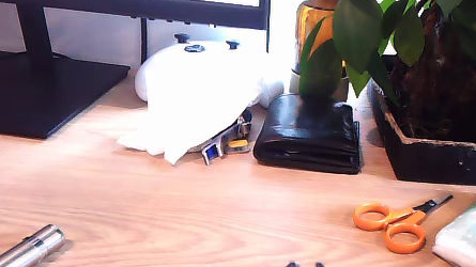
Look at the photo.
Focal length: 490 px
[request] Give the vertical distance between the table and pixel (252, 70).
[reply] 0.058 metres.
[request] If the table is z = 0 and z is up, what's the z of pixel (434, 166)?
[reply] 0.018 metres.
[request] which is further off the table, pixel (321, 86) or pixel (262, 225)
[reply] Pixel (321, 86).
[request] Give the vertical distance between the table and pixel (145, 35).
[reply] 0.038 metres.
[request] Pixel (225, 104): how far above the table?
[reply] 0.039 metres.
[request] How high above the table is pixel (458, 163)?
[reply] 0.022 metres.
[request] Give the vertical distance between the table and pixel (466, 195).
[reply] 0.000 metres.
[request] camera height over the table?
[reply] 0.223 metres.
